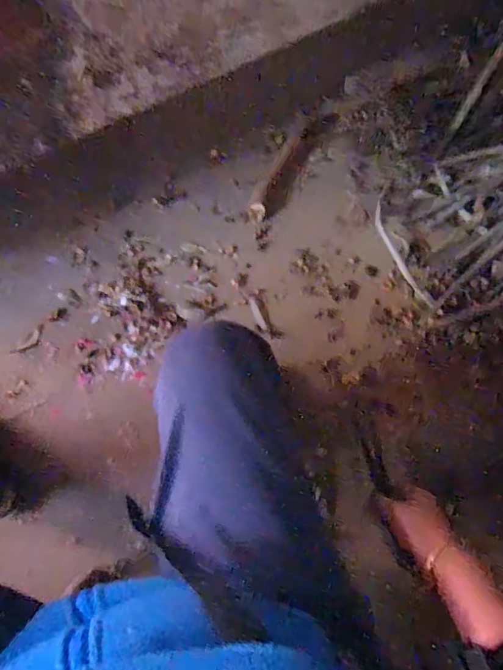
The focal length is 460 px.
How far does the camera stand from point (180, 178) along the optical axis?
916 mm

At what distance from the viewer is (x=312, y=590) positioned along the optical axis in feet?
1.36

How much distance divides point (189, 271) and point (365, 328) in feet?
1.23

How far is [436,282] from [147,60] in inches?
25.72

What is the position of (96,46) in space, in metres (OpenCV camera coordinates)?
(-0.222, -0.413, 0.651)

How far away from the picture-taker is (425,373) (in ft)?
2.89

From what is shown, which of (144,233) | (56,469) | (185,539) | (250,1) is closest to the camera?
(185,539)

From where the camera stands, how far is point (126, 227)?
92.6 cm

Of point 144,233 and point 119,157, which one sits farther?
point 144,233

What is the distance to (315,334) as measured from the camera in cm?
91.9

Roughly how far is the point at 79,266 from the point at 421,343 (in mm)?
695

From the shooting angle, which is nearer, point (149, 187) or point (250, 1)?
point (250, 1)

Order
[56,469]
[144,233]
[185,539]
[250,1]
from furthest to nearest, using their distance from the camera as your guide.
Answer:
1. [144,233]
2. [56,469]
3. [250,1]
4. [185,539]

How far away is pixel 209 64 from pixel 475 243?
1.924 ft

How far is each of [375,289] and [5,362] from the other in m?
0.75

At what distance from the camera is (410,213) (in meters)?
0.93

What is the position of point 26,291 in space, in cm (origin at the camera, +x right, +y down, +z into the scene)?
(-44.5, -8.5, 90.2)

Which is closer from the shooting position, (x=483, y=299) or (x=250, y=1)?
(x=250, y=1)

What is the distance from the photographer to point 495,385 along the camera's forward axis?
0.83 meters

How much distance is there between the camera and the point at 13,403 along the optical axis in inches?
34.50

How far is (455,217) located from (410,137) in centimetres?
18.6

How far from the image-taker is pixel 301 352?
909 mm

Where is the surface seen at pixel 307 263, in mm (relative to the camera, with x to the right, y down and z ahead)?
(118, -148, 950)
